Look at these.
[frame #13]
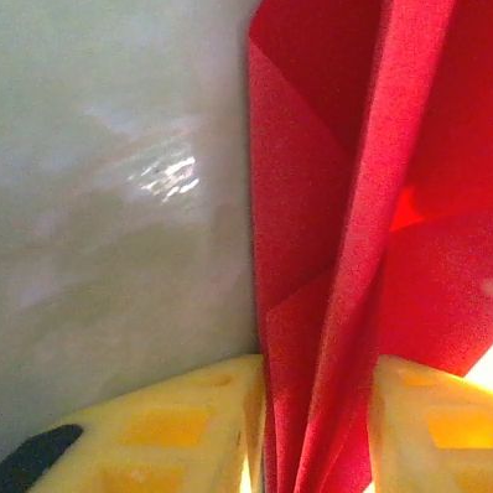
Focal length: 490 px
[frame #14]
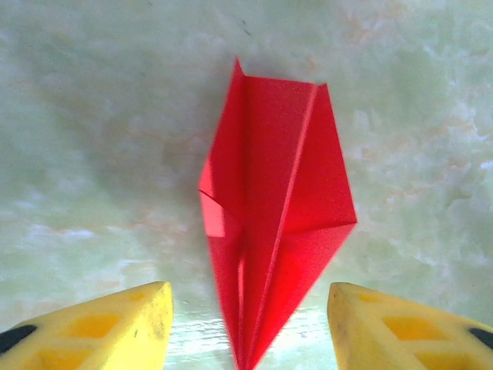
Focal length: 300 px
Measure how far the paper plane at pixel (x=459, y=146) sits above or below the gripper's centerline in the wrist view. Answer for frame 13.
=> About 3.9 centimetres up.
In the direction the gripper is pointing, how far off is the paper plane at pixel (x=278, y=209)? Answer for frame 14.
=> 7.1 centimetres ahead.
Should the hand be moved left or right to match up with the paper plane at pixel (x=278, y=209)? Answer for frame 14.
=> From what I can see, right.
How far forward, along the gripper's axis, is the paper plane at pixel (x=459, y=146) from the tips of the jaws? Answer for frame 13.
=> Approximately 1.0 centimetres.
